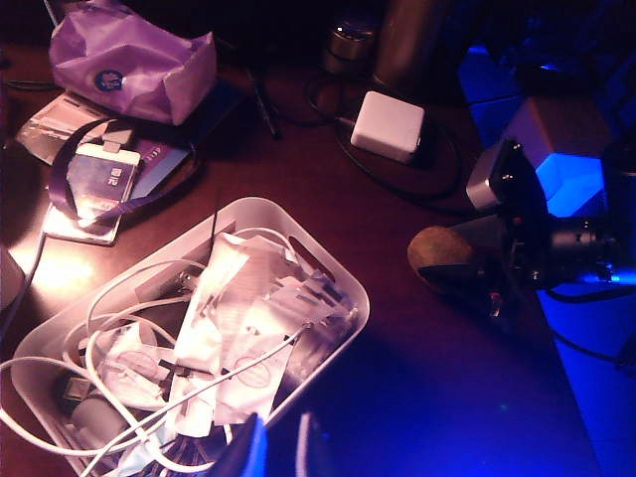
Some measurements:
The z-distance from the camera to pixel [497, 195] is 0.352 m.
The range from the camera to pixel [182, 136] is 0.499 m.
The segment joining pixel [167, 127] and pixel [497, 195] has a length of 0.354 m.
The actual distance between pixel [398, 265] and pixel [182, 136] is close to 0.276 m.
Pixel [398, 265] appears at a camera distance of 0.480 m.
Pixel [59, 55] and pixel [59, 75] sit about 0.019 m from each other.
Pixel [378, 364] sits 0.421 m from the camera.
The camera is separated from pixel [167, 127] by 0.500 m.
